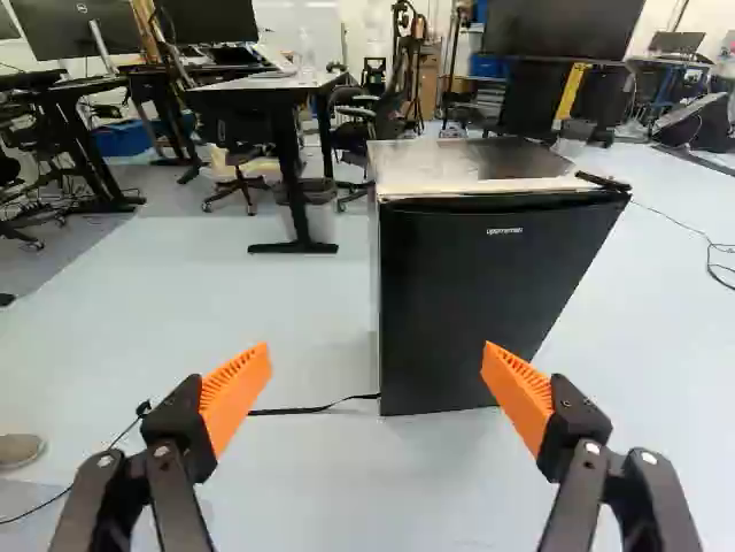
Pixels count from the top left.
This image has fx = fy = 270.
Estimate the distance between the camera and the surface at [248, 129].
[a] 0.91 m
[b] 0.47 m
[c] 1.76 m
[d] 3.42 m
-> [c]
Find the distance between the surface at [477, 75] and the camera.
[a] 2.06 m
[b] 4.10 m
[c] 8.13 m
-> [b]
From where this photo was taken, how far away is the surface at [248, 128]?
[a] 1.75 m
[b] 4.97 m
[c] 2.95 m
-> [a]
